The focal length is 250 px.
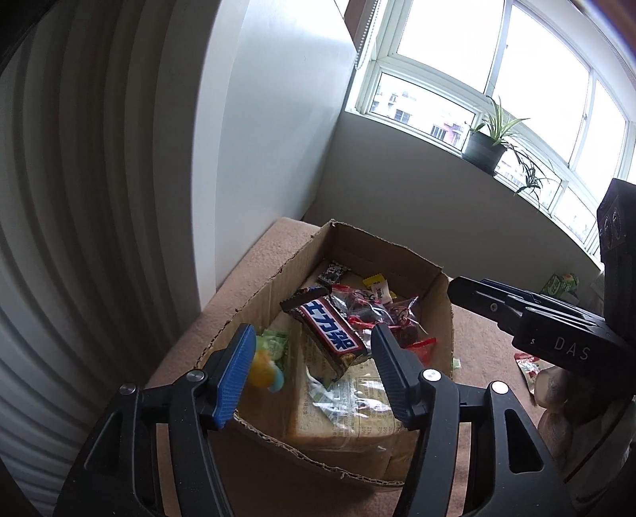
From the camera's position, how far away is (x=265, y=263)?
311mm

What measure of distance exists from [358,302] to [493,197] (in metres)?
0.76

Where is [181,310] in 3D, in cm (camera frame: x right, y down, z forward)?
(-14.6, 5.2, 23.8)

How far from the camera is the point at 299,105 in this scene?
304mm

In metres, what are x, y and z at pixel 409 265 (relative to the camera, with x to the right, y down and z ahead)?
(0.125, 0.002, 0.300)

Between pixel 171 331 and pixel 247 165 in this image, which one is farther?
pixel 171 331

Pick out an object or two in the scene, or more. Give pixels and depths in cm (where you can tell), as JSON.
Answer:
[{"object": "green packet", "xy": [560, 283]}, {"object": "open cardboard box", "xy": [445, 318], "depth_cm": 22.6}, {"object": "potted plant", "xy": [486, 147], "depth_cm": 57.4}]

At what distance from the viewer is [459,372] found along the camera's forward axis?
0.780 feet

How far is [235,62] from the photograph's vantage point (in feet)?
0.41

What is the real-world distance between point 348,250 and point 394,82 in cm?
138.3

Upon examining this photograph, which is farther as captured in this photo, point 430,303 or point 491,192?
point 491,192

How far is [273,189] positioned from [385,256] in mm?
191

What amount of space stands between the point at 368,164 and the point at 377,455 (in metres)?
0.75

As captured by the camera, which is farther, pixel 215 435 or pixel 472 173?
pixel 472 173

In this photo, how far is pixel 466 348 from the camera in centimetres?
26.9

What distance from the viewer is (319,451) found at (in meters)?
0.13

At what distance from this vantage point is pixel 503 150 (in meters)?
0.56

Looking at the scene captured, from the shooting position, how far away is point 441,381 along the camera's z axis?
6.7cm
